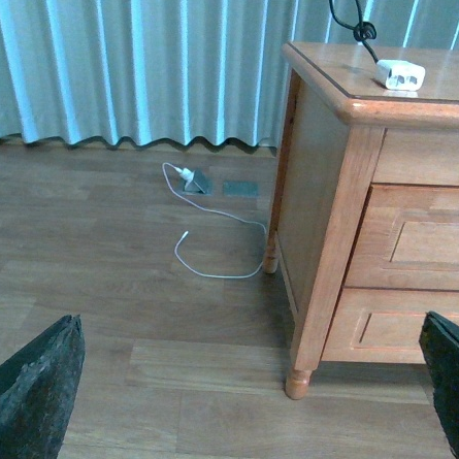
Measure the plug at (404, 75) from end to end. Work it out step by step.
Real span: about 5.1 cm
Endpoints: (376, 72), (423, 77)
Span in pixels = sqrt((423 - 376)^2 + (77 - 72)^2) = 47 px
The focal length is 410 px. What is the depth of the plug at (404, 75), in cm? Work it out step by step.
Distance = focal length * real span / span in pixels = 410 * 5.1 / 47 = 44.5 cm
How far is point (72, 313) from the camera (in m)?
0.885
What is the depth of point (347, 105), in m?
0.408
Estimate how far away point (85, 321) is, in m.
0.865
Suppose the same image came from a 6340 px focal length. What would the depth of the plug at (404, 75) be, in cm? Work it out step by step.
Distance = focal length * real span / span in pixels = 6340 * 5.1 / 47 = 688.0 cm
